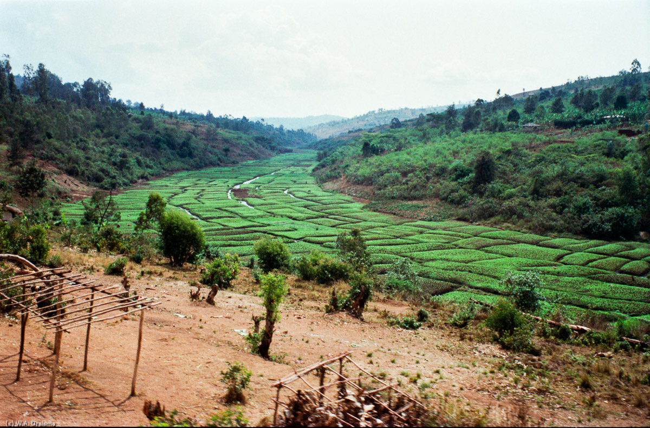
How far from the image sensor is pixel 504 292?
25.6m

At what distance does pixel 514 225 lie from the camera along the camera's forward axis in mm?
44812

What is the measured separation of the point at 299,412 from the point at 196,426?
1.93 m

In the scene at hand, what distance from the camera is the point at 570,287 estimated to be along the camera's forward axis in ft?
87.4

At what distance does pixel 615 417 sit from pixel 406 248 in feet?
94.3

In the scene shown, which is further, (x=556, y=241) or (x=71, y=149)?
(x=71, y=149)

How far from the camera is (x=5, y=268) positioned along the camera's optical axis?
14.3 metres

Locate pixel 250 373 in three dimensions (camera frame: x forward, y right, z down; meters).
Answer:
(9.09, -1.70, 3.64)

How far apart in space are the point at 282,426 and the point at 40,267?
15.9 m

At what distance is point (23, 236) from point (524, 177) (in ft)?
178

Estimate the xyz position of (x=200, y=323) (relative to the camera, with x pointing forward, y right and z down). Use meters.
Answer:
(14.48, -4.52, 3.98)

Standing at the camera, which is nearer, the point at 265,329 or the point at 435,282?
the point at 265,329

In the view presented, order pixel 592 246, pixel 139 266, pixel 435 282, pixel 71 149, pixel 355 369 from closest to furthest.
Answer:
pixel 355 369, pixel 139 266, pixel 435 282, pixel 592 246, pixel 71 149

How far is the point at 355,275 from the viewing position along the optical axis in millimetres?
18359

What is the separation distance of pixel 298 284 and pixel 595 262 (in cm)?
2437

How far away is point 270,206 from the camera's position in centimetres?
5969

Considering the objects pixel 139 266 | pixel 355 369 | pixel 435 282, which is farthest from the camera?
pixel 435 282

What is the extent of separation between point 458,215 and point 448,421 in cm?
4612

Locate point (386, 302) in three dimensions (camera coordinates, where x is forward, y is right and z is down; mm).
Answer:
(22141, 3421, 4912)

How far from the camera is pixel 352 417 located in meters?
7.46

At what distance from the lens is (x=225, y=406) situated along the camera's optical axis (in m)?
8.70

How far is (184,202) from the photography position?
60.0 metres

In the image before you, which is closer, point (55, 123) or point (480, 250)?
point (480, 250)
